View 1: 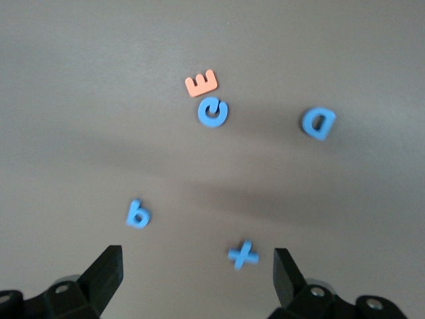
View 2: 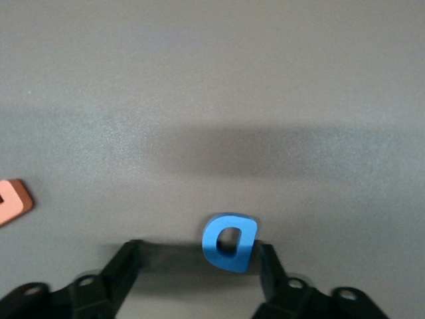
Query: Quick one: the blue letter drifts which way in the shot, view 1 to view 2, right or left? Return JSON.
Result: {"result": "left"}
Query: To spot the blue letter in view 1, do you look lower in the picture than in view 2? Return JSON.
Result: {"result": "no"}
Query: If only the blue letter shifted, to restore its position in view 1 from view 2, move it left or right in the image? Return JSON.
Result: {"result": "right"}
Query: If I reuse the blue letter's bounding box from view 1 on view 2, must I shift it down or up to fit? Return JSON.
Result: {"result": "down"}
